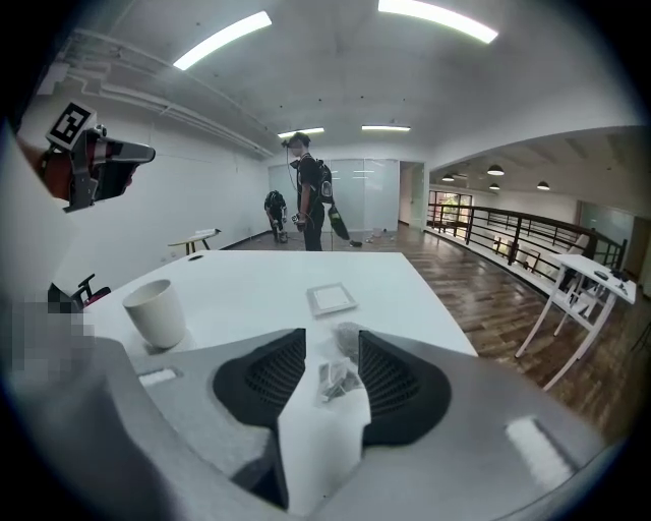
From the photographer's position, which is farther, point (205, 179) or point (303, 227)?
point (205, 179)

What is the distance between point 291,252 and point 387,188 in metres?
4.39

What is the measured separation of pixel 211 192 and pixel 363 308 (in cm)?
369.7

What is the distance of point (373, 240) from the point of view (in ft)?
11.34

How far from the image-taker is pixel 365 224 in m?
4.43

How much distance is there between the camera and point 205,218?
8.199 ft

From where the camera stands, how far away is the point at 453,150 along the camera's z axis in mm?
2522

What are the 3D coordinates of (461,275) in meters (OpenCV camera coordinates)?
(1.717, 0.184, 1.694)

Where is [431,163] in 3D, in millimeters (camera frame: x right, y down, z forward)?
(2830, -2768, 3489)

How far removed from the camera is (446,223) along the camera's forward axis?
392.6 centimetres

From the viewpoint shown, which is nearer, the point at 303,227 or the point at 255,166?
the point at 303,227

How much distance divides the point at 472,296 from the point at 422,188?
380.9cm

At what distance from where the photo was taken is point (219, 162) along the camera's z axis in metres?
2.57

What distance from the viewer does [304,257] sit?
1.501 feet

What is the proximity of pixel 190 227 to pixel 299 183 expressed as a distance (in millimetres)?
2366

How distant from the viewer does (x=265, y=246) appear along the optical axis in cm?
327.5

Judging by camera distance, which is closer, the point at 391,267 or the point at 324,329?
the point at 324,329
